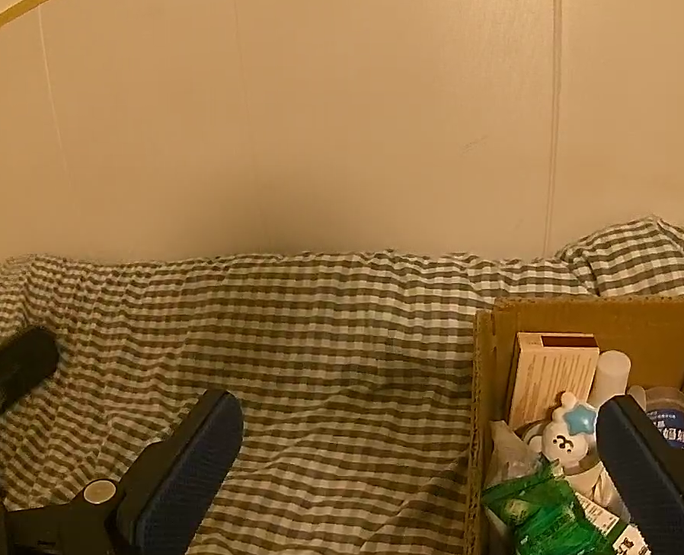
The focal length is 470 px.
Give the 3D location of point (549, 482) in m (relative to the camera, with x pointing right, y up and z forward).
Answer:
(0.133, -0.138, 0.268)

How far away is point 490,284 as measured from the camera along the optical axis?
0.506m

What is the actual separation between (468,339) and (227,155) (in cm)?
39.1

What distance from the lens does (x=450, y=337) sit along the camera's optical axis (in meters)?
0.490

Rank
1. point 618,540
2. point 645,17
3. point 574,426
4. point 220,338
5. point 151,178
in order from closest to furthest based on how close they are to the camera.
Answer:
point 618,540 < point 574,426 < point 645,17 < point 220,338 < point 151,178

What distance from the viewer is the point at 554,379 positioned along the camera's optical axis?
14.36 inches

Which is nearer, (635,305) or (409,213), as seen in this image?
(635,305)

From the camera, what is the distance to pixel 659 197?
492mm

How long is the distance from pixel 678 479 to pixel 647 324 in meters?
0.350

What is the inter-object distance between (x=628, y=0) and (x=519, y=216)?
1.005ft

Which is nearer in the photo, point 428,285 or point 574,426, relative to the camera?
point 574,426

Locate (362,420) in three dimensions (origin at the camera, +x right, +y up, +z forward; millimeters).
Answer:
(19, -154, 489)

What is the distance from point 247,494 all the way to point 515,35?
0.569 m

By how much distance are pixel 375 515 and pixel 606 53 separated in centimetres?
54.7

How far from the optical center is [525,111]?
1.607 feet

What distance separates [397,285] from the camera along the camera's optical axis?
539 millimetres

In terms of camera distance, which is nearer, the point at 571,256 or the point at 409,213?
the point at 571,256

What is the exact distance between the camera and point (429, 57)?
48.7 centimetres

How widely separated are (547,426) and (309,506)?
0.769 feet

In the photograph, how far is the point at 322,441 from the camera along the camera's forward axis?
47.8cm

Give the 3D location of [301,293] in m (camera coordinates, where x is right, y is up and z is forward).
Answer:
(-0.050, -0.019, 0.571)

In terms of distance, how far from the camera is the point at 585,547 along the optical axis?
22.5cm

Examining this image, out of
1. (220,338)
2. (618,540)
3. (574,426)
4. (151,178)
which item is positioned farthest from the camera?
(151,178)
